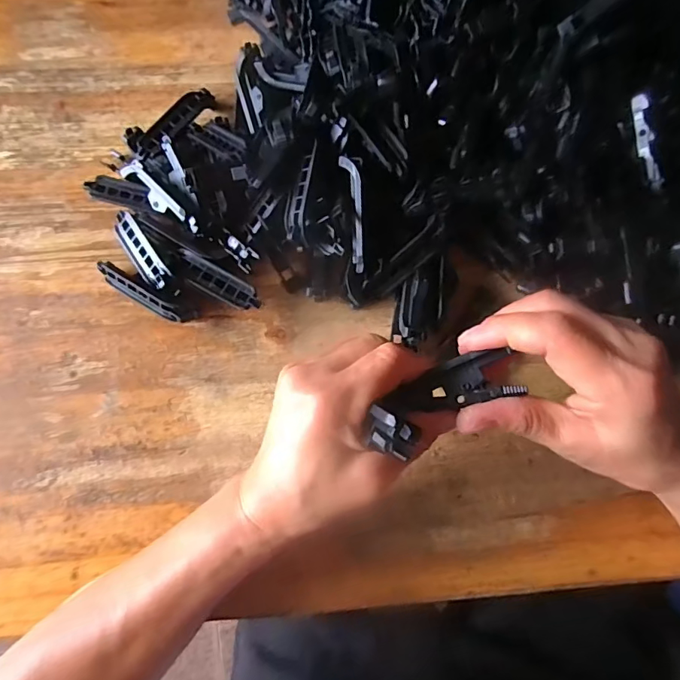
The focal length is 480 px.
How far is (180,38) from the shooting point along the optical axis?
1.289 ft

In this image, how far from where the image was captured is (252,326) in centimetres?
32.8

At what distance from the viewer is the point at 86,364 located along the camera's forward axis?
0.316 metres

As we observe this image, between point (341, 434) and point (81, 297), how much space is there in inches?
9.01

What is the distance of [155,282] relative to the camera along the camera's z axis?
0.313 meters

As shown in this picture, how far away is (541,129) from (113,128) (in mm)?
310

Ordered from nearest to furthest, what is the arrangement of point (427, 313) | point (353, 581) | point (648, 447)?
point (648, 447) → point (353, 581) → point (427, 313)

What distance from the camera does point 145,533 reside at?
28.9 centimetres

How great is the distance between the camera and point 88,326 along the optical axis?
0.323 meters

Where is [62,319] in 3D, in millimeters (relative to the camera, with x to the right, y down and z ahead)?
(-189, -14, 323)

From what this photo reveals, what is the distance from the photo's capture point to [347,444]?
8.09 inches

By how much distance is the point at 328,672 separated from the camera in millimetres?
399

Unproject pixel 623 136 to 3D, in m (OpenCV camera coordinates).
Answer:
(0.189, -0.135, 0.316)

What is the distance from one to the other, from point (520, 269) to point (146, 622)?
30.6cm

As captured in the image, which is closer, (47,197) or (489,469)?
(489,469)

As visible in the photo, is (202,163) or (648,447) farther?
(202,163)

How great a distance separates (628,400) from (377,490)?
109 mm

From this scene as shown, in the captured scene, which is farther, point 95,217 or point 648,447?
point 95,217

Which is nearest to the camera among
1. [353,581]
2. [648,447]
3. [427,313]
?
[648,447]

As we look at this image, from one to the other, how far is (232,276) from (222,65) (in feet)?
0.634

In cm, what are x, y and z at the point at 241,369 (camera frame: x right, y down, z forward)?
(-6.6, 2.0, 31.9)

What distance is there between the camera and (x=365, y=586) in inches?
11.29

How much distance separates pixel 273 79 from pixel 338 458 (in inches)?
11.30
